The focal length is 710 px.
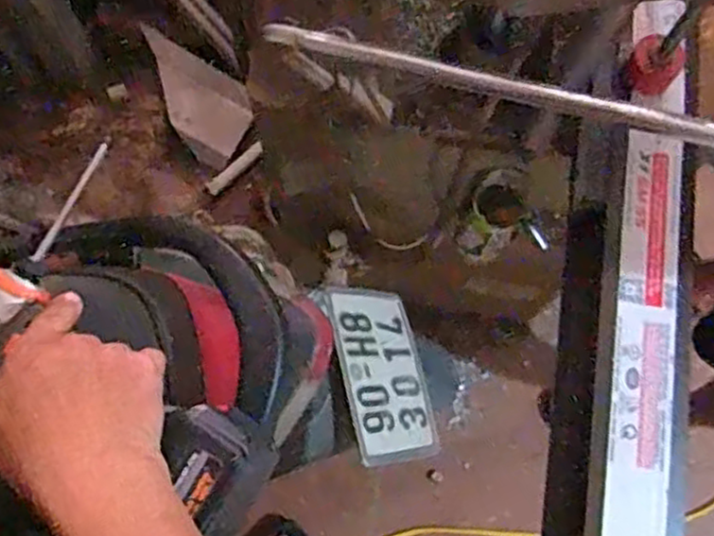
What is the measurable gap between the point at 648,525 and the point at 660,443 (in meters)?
0.056

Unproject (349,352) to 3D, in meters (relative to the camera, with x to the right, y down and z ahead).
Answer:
(-0.008, 0.089, 0.751)

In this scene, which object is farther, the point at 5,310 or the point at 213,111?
the point at 213,111

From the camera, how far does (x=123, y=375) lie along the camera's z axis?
0.404 meters

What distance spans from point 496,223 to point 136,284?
0.419 m

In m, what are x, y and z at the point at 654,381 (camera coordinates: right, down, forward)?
(0.213, 0.081, 0.507)

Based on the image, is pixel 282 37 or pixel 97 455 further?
pixel 282 37

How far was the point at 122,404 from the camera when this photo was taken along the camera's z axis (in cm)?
39.2

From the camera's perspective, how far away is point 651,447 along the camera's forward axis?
49.3 centimetres

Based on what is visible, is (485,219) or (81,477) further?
(485,219)

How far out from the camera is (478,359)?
1.373 m

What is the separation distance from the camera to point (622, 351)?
1.689ft

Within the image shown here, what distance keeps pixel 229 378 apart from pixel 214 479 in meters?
0.141

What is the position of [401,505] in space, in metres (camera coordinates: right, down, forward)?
(0.086, 0.459, 1.374)

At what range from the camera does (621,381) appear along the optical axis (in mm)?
506

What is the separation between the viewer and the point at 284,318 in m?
0.563

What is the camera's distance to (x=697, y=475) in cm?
138.6

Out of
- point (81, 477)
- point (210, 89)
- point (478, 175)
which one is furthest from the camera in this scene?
point (210, 89)

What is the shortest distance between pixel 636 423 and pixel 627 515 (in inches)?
2.45

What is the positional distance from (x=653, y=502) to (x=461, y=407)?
0.868 metres

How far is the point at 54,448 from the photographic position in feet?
1.212

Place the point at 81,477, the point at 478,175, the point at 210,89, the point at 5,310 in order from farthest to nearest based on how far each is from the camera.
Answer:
1. the point at 210,89
2. the point at 478,175
3. the point at 5,310
4. the point at 81,477

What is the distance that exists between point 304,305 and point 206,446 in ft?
0.594
